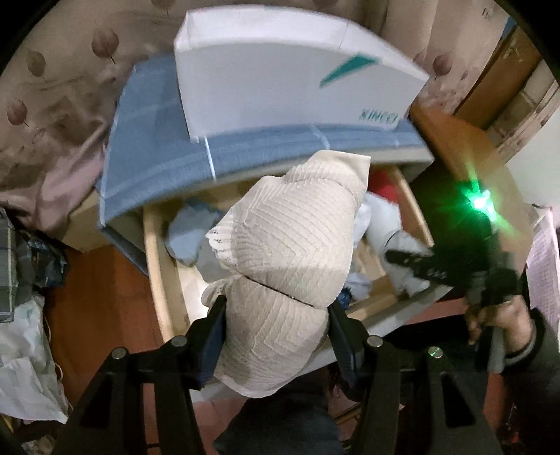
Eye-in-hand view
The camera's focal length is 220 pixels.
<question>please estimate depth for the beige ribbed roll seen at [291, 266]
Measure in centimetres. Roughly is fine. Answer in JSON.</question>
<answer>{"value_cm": 10}</answer>
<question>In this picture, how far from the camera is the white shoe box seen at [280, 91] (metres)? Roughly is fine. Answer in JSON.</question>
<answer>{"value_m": 0.15}</answer>
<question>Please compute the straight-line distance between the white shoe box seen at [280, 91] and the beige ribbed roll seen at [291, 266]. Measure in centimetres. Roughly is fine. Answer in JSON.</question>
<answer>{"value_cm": 15}</answer>
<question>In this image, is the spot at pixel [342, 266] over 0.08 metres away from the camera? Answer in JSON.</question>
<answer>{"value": true}</answer>
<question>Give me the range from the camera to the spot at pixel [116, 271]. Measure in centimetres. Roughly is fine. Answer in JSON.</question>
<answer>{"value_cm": 54}</answer>
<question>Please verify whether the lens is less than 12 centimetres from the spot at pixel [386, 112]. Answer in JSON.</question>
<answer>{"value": false}</answer>
